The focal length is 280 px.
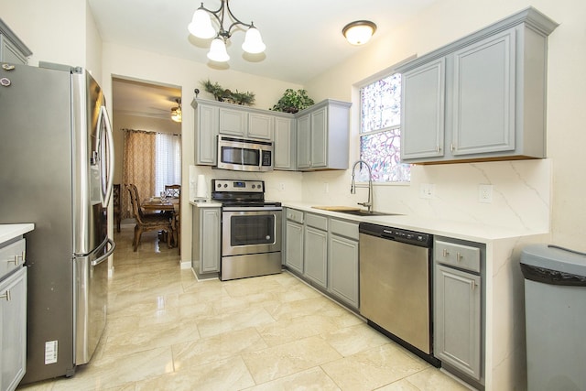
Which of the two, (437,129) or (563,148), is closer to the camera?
(563,148)

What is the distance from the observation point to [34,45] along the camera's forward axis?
8.18 feet

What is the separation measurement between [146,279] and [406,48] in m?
3.85

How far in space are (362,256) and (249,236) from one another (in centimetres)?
161

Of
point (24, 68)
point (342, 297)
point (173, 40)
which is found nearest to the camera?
point (24, 68)

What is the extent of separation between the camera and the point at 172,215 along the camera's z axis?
5125 millimetres

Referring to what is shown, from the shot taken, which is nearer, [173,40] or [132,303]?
[132,303]

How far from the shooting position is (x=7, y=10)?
240 cm

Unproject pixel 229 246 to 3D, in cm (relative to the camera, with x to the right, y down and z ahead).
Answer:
(-76, 61, 340)

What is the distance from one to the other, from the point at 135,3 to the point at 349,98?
2.46m

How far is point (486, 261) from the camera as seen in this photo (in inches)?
59.4

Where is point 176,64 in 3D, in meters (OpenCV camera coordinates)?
(-1.57, -1.77, 3.83)

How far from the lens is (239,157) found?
12.4 feet

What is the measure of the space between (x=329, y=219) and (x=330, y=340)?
1105 millimetres

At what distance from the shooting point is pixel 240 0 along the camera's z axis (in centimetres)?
259

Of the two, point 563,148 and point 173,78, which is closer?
point 563,148

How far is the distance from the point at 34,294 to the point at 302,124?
10.8ft

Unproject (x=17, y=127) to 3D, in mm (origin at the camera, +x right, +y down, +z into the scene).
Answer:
(-1497, -369, 1547)

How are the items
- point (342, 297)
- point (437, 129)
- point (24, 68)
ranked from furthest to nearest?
point (342, 297) > point (437, 129) > point (24, 68)

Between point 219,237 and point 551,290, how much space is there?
294 centimetres

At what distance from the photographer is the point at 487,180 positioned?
2.08 m

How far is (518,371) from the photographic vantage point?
63.9 inches

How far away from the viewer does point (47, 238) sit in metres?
1.59
